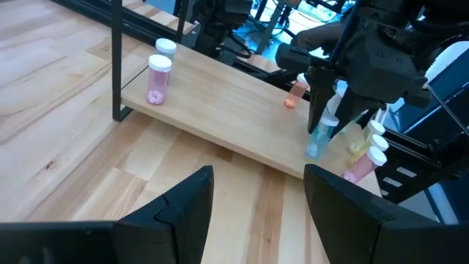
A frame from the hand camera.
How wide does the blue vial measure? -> 2.8 cm
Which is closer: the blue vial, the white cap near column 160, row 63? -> The white cap is nearer the lens.
